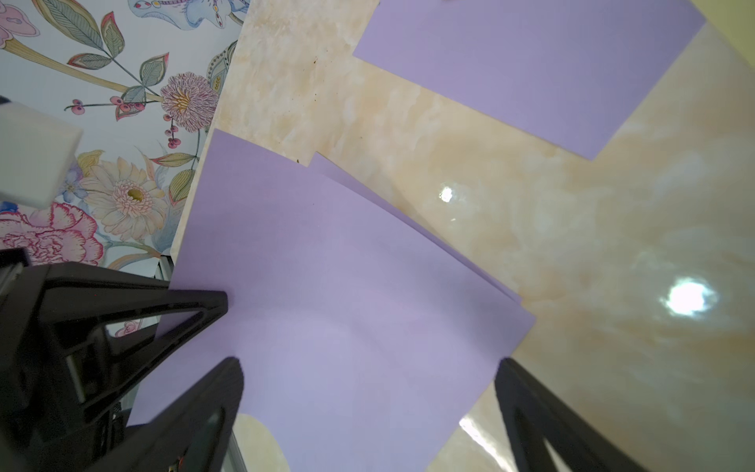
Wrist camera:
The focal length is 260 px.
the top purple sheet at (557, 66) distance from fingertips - 161 mm.
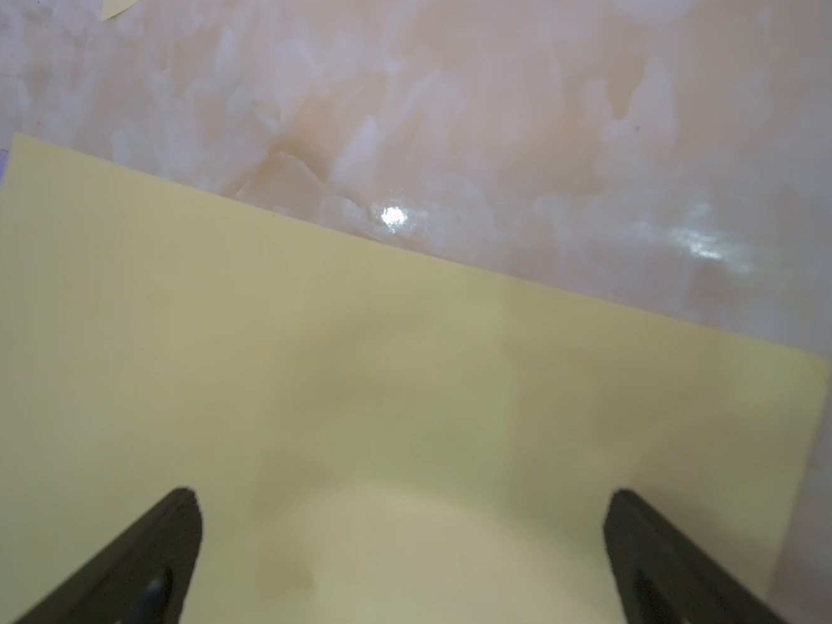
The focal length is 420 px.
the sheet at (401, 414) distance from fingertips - 37 mm.
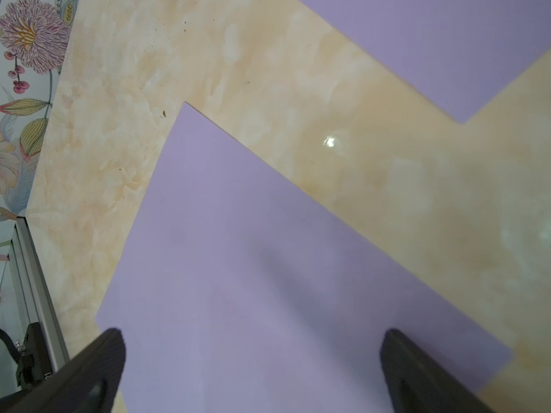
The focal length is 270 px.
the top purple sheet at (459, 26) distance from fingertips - 128 mm.
